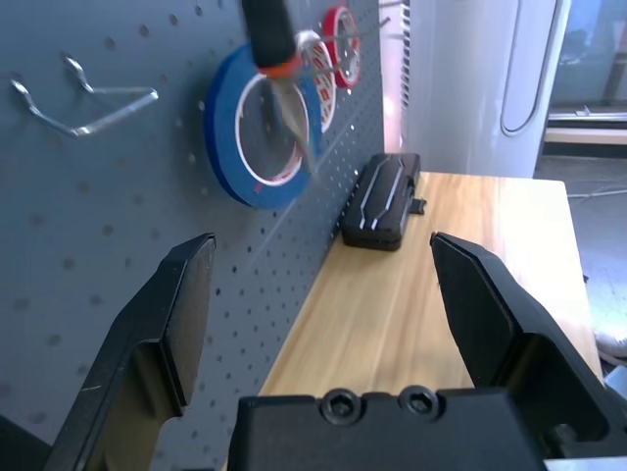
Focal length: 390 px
Is the small black case seen at (381, 201) at a shallower depth than the spot at (444, 156)? Write 1 for yes and 0 for no.
1
Is the spot at (359, 332) or the spot at (309, 159) the nearer one?
spot at (309, 159)
distance camera the spot at (77, 198)
Give it in millimetres. No need to be exact.
181
I want to know how far the spot at (37, 178) is from the camera. Give it in millimetres. No need to be exact.
163
From where this photo was taken, how far away is the spot at (171, 447) (millimetres)? No need to be exact.
257
